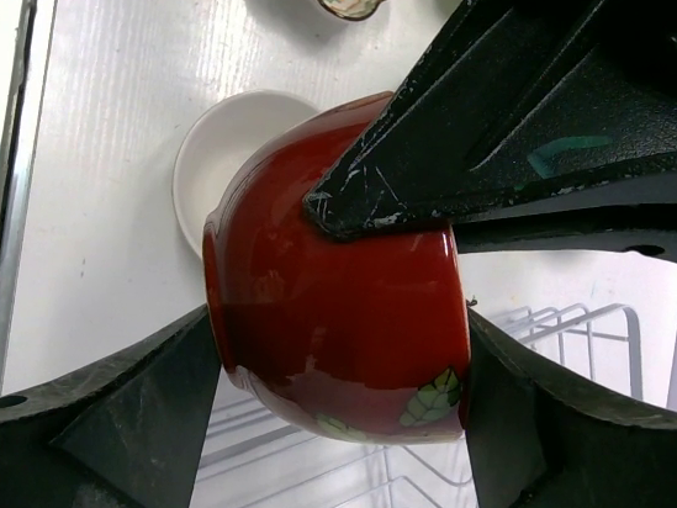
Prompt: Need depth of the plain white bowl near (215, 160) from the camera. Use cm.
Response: 33.1 centimeters.

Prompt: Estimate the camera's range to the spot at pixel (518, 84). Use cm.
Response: Maybe 10.3 centimeters.

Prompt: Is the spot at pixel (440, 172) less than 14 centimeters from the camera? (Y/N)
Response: Y

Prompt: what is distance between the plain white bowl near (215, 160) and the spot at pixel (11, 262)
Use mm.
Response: Somewhere around 134 millimeters.

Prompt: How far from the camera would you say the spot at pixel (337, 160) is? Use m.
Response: Estimated at 0.111 meters.

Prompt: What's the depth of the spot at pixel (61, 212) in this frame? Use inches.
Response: It's roughly 11.6 inches from the lens.

